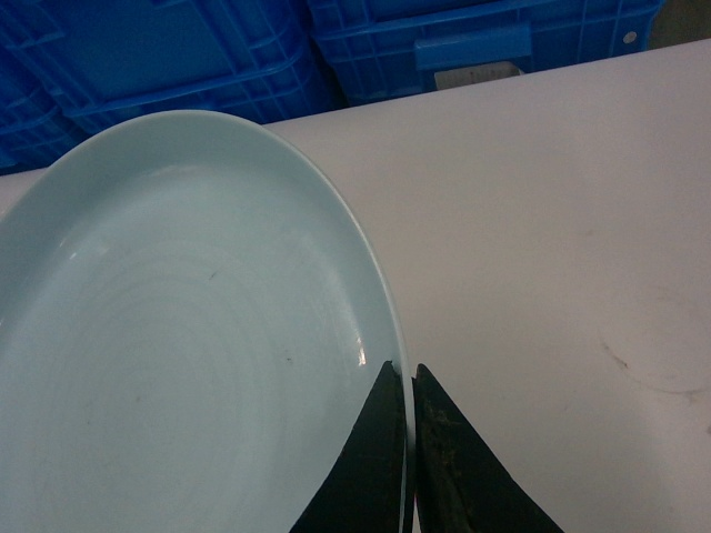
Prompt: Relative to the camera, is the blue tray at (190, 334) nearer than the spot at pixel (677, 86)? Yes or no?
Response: yes

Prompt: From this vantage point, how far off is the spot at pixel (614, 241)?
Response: 29.3 cm

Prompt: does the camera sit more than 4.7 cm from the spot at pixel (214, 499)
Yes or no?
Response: yes

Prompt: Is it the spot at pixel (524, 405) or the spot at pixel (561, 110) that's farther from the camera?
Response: the spot at pixel (561, 110)

